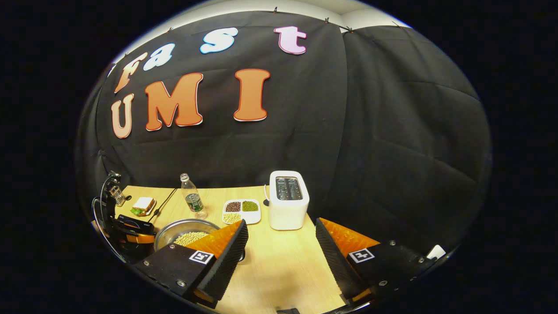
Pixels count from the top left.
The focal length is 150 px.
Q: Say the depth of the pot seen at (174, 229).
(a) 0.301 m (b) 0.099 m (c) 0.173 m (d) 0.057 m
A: a
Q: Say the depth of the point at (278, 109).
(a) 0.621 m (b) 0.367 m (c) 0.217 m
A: a
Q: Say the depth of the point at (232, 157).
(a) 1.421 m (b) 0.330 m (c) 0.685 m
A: c
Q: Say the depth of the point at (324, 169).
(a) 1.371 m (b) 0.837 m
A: b
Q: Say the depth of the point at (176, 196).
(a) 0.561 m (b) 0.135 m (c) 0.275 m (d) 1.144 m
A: a
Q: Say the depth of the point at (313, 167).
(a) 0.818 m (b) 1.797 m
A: a
